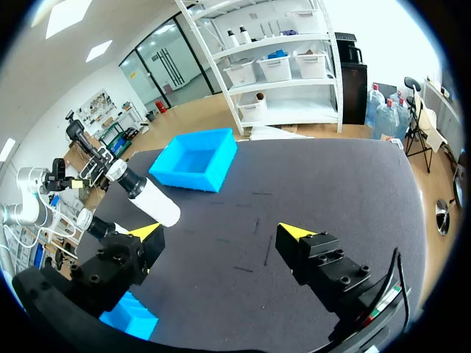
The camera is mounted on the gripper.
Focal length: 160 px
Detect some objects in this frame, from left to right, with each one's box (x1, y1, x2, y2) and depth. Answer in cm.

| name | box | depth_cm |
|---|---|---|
| blue plastic bin | [149, 129, 237, 192] | 48.6 |
| white storage basket | [224, 60, 256, 87] | 124.5 |
| white metal shelf | [228, 73, 336, 96] | 104.1 |
| white storage basket | [237, 93, 268, 122] | 148.5 |
| white metal shelf | [241, 99, 339, 127] | 148.4 |
| white storage basket | [257, 55, 291, 82] | 105.2 |
| white storage basket | [294, 53, 327, 79] | 88.5 |

